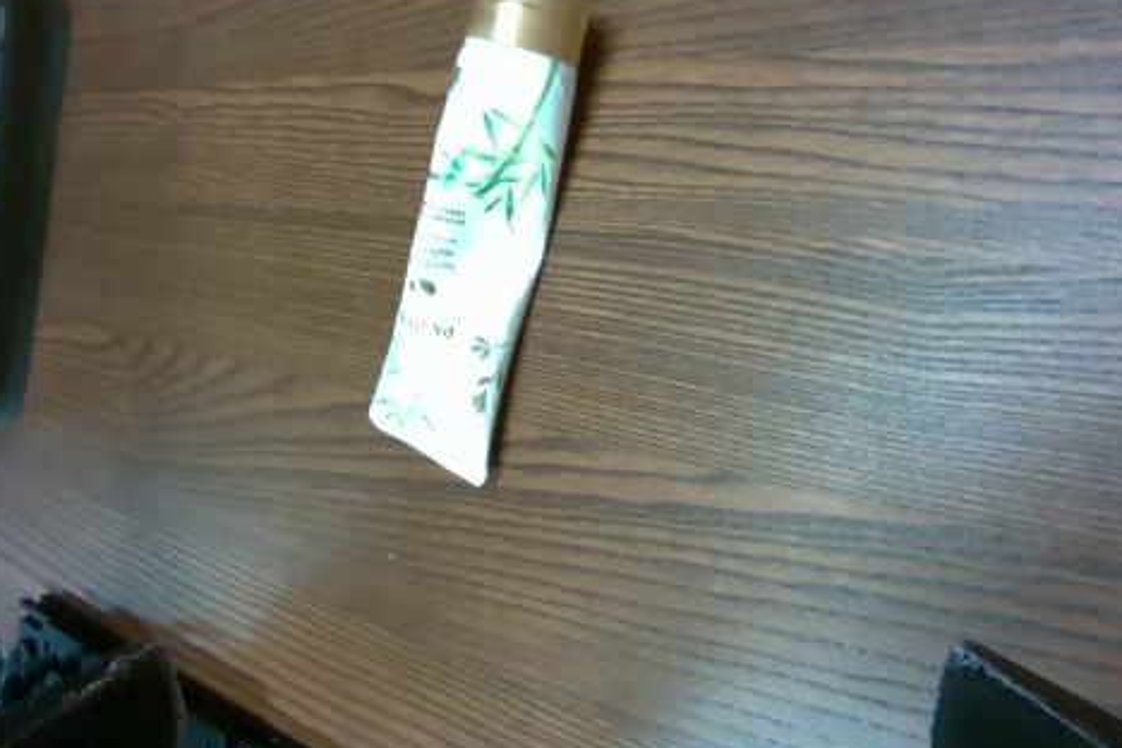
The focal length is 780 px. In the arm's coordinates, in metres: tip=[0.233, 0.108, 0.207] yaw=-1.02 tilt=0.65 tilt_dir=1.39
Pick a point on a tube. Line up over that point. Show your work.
Tube: at (495, 173)
Where the gripper would land: (851, 490)
Error right in the picture ≈ -0.135 m
Error up in the picture ≈ 0.125 m
Picture right, in the arm's axes = (cos(yaw), sin(yaw)) = (cos(-1.02), sin(-1.02)) = (0.523, -0.852)
Picture up, in the arm's axes = (-sin(yaw), cos(yaw)) = (0.852, 0.523)
Move = error right * picture right + error up * picture up = -0.135 * (0.523, -0.852) + 0.125 * (0.852, 0.523) = (0.036, 0.180) m
New position = tip + move = (0.233, 0.108) + (0.036, 0.180) = (0.269, 0.288) m
Distance to move = sqrt(0.036^2 + 0.180^2) = 0.184 m
Lined up before the move (within 0.02 m)? 0.184 >= 0.02, so no
